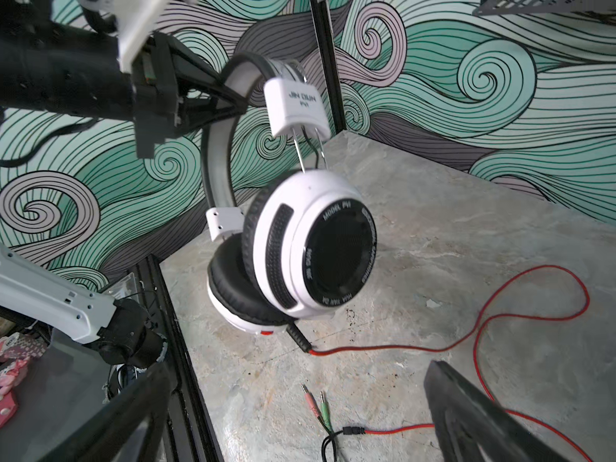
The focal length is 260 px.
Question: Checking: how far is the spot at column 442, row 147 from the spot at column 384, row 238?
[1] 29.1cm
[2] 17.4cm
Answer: [1] 29.1cm

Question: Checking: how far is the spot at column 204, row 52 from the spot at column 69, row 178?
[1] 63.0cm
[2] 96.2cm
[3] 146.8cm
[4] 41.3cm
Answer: [4] 41.3cm

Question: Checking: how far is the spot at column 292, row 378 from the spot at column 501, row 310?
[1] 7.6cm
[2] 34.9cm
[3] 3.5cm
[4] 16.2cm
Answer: [2] 34.9cm

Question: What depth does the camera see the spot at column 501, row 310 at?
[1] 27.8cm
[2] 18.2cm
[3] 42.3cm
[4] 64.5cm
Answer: [3] 42.3cm

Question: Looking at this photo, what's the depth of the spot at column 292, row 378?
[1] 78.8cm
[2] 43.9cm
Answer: [2] 43.9cm

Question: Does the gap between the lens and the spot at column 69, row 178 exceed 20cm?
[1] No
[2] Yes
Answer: [2] Yes

